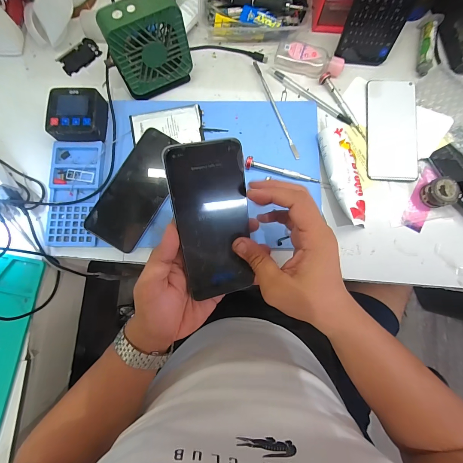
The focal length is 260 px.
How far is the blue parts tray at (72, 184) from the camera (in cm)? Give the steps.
Opposite edges: (79, 142), (71, 246)
True span parallel to the image plane ≈ 14.8 cm
Span in the image = √((79 - 71)² + (246 - 142)²) = 104 px
Depth = focal length · true span / span in the image = 260 · 14.8 / 104 = 37.0 cm
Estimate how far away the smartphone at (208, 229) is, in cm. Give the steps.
Opposite edges: (200, 142), (229, 293)
True span parallel to the image plane ≈ 15.3 cm
Span in the image = √((229 - 200)² + (293 - 142)²) = 154 px
Depth = focal length · true span / span in the image = 260 · 15.3 / 154 = 25.8 cm
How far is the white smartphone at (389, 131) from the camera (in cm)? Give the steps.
Opposite edges: (390, 80), (392, 181)
True span parallel to the image plane ≈ 14.8 cm
Span in the image = √((392 - 390)² + (181 - 80)²) = 101 px
Depth = focal length · true span / span in the image = 260 · 14.8 / 101 = 38.1 cm
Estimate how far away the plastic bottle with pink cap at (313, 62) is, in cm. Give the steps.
Opposite edges: (276, 52), (343, 69)
True span parallel to the image plane ≈ 10.5 cm
Span in the image = √((343 - 276)² + (69 - 52)²) = 69 px
Depth = focal length · true span / span in the image = 260 · 10.5 / 69 = 39.6 cm
